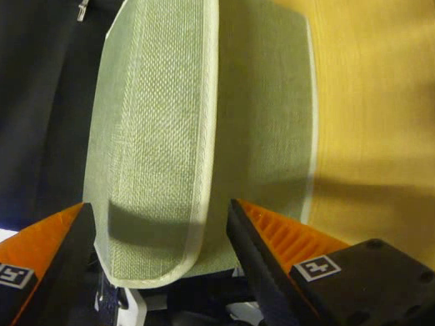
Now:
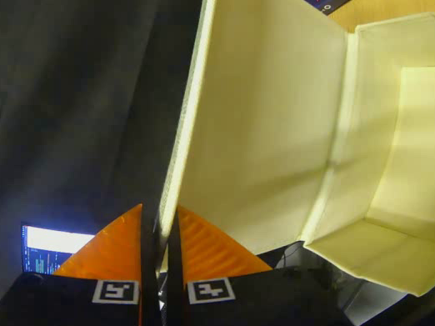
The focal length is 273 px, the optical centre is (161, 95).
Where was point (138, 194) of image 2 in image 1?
[62, 198]
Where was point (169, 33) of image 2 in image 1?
[80, 62]
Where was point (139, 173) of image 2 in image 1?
[61, 182]
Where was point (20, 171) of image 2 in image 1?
out of view
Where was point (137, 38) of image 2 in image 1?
[53, 67]
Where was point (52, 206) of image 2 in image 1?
out of view
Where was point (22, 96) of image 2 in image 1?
out of view
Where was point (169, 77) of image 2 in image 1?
[81, 99]
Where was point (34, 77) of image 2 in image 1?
out of view
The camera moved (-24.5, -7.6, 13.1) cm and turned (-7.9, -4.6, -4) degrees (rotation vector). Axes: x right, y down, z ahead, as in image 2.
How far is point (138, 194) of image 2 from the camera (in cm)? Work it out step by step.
Match in image 1: (62, 198)
Lens distortion: too large to triangulate
Depth ≈ 85.8 cm
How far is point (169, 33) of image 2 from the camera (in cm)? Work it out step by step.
Match in image 1: (80, 62)
Lens distortion: too large to triangulate
Depth ≈ 89.0 cm
